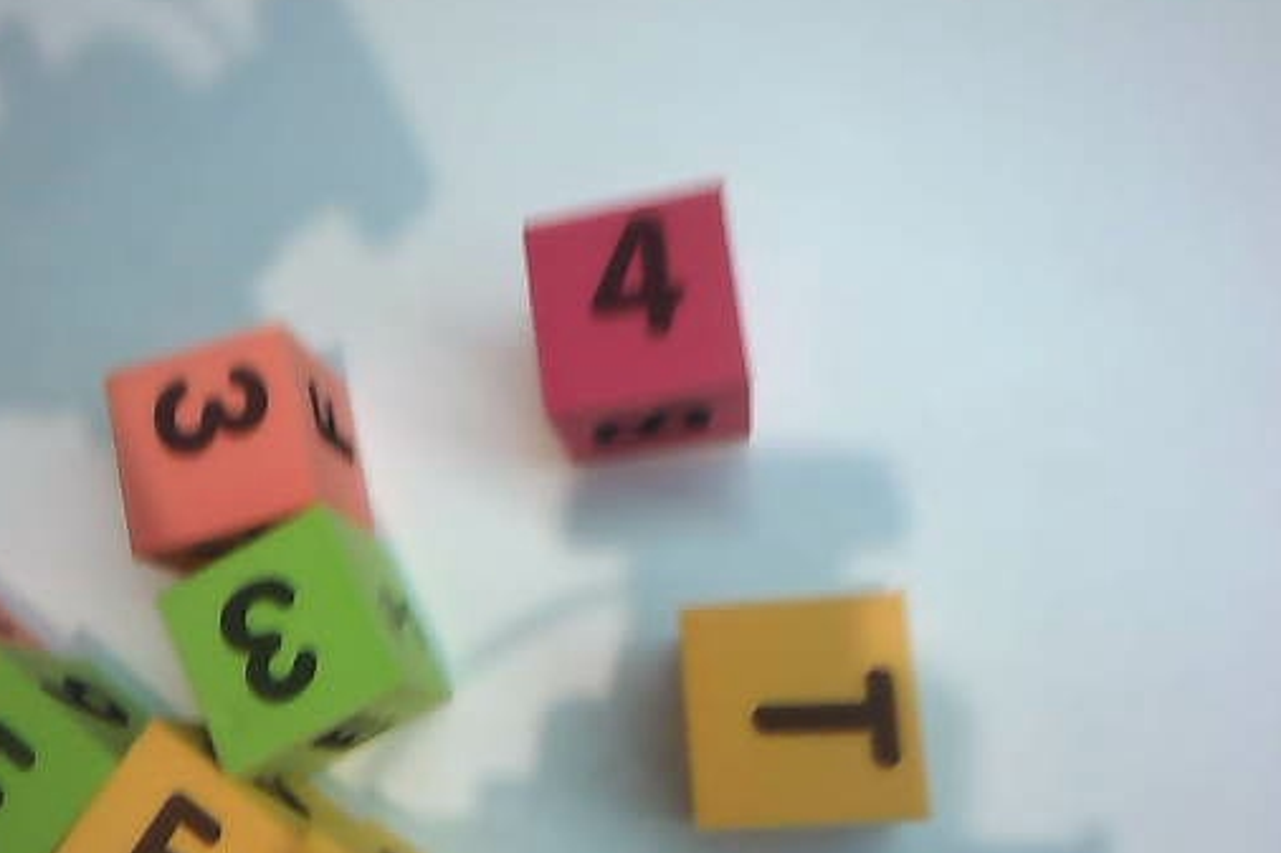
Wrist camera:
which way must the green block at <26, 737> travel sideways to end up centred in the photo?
Right
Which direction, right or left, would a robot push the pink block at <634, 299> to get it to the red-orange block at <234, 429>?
Left
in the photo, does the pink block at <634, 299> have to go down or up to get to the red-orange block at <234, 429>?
Down
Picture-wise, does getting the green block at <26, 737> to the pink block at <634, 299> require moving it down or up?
Up
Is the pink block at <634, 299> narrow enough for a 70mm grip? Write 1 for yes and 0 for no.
1
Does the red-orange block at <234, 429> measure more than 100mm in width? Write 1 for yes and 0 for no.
0
